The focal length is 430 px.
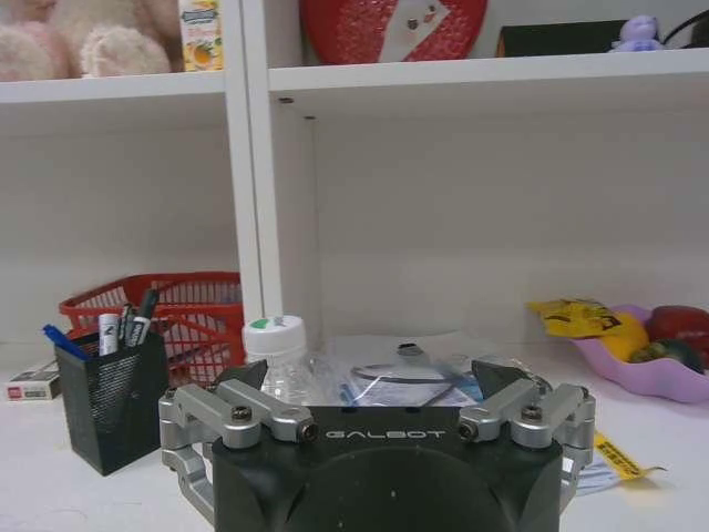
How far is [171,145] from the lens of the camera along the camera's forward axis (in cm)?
60.7

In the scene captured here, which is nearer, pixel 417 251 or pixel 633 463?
pixel 633 463

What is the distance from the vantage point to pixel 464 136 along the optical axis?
1.902 feet

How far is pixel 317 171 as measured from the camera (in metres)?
0.604

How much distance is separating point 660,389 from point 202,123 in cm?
61.2

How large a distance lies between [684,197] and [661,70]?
315 mm

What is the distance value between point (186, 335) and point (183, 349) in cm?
1.9

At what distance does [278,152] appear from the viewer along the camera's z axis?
1.296ft

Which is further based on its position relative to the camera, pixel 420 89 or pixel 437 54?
pixel 437 54

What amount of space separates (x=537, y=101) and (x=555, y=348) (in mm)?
343

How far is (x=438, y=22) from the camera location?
0.483m

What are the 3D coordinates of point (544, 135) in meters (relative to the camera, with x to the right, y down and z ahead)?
(0.260, -0.178, 0.572)

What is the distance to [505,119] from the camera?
1.875 ft

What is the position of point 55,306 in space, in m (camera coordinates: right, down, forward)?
(-0.459, 0.057, 0.674)

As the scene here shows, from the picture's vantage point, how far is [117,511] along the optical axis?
33.4 cm

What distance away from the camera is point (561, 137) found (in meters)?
0.571

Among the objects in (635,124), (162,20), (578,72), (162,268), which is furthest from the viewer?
(162,268)

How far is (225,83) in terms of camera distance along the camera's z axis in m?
0.364

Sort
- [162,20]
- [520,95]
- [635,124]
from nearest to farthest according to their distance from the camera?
[520,95] → [162,20] → [635,124]

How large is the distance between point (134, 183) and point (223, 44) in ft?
1.115

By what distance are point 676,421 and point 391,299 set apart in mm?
353

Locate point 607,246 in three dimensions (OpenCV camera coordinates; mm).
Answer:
(359, -32, 597)

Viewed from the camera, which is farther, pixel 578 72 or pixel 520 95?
pixel 520 95
